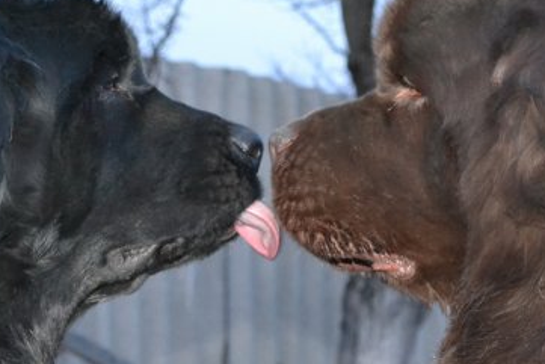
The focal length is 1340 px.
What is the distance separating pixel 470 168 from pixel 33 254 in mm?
1016

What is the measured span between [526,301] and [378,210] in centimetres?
50

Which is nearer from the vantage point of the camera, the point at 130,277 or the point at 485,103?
the point at 485,103

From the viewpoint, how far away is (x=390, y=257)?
3.15 metres

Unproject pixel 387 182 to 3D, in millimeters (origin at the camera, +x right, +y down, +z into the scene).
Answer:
(265, 0, 3082)

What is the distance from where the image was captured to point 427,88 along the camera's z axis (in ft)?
9.71

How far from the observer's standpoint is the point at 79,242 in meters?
3.20

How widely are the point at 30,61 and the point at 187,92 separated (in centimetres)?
708

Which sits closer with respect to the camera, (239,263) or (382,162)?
(382,162)

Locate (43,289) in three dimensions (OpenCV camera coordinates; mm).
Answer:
(-531, 249, 3114)

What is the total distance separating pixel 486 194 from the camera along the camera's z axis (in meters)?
2.79

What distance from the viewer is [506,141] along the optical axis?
2.75 meters

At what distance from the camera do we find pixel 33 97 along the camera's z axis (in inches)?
120

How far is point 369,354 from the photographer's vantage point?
1011 cm

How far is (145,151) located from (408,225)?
705mm

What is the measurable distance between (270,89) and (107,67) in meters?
7.47

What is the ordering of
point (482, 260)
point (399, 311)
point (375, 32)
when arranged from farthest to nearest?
1. point (399, 311)
2. point (375, 32)
3. point (482, 260)

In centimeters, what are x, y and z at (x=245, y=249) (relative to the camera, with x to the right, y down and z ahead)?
(-21, 53, 1047)

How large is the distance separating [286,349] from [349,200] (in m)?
7.90

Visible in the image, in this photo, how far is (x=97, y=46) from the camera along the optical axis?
3265mm

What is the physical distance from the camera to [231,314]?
10474mm

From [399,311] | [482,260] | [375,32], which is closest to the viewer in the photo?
[482,260]

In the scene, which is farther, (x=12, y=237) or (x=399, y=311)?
(x=399, y=311)
